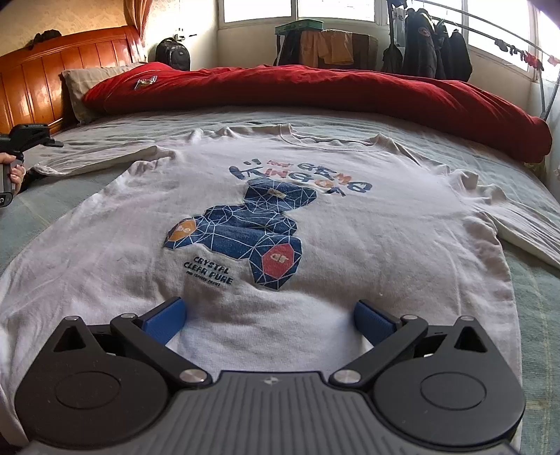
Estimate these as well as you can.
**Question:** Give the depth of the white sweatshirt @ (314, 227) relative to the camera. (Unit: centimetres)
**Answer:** 19.0 centimetres.

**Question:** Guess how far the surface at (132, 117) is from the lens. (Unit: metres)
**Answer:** 0.718 metres.

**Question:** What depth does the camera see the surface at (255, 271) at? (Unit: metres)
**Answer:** 0.159 metres.

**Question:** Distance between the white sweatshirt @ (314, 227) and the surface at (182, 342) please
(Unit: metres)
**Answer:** 0.121 metres.

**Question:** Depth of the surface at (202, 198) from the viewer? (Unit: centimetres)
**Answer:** 23.1 centimetres.

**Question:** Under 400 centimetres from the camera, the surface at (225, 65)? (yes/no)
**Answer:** Yes.

